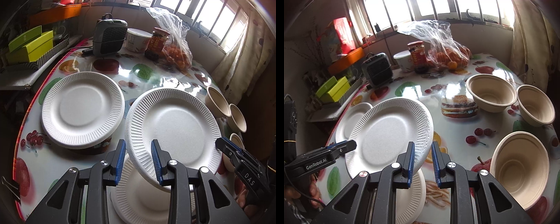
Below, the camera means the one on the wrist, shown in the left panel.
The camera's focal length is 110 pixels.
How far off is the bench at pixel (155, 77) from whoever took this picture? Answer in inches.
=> Close to 12.3 in.
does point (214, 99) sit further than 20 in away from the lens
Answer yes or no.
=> No
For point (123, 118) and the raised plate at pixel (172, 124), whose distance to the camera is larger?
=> Point (123, 118) is the farther one.
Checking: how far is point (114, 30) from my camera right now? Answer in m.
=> About 0.237 m from the camera.
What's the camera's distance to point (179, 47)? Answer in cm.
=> Looks like 36.6 cm.
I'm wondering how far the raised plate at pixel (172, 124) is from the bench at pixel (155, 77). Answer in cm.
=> Estimated: 20.0 cm.
